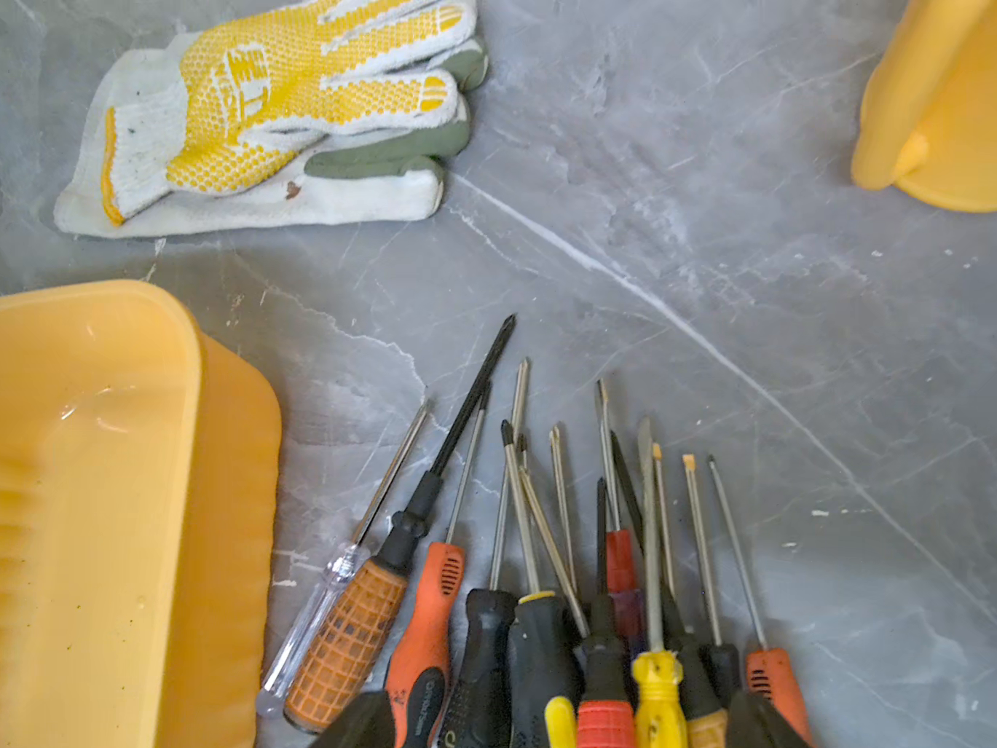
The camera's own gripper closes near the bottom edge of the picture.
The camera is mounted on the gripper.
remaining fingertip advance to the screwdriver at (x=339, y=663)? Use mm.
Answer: 75
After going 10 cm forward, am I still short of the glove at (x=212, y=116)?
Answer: yes
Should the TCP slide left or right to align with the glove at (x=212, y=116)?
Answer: left
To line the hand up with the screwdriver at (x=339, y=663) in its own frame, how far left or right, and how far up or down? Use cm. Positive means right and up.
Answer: -8.3, -7.5
